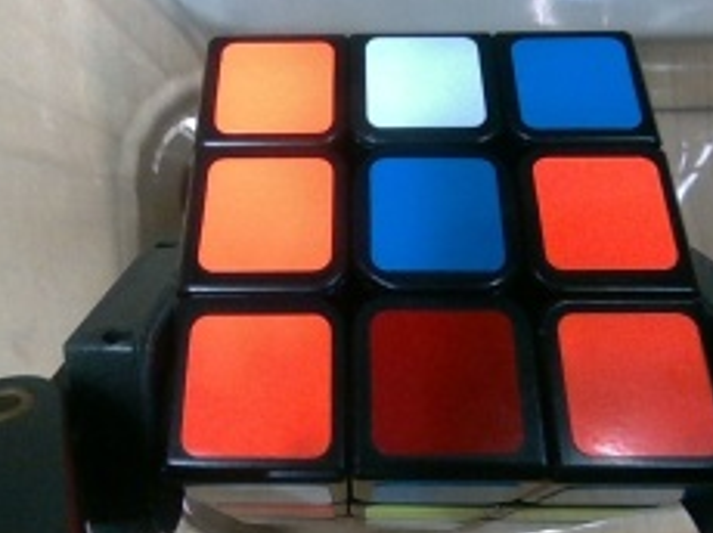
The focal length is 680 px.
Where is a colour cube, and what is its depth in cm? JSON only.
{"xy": [444, 373], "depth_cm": 7.1}
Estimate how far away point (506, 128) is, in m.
0.085
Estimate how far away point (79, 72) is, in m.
0.169
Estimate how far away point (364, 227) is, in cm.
7.9
